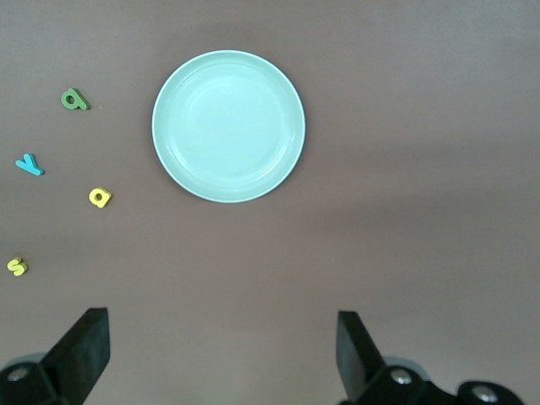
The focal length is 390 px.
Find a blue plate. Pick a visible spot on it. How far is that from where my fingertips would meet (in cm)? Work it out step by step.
Where the fingertips would meet: at (226, 319), depth ≈ 16.4 cm
Blue plate: at (227, 120), depth ≈ 52.0 cm
Forward = object depth - fingertip depth = 52.0 - 16.4 = 35.6 cm
Right of the fingertips ≈ -2.1 cm
Down from the fingertips ≈ -13.6 cm
Straight-line distance = √(forward² + right² + down²) = √(35.6² + (-2.1)² + (-13.6)²) = 38.2 cm
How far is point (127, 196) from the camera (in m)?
0.549
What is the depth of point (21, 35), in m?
0.494
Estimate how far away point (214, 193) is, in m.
0.530
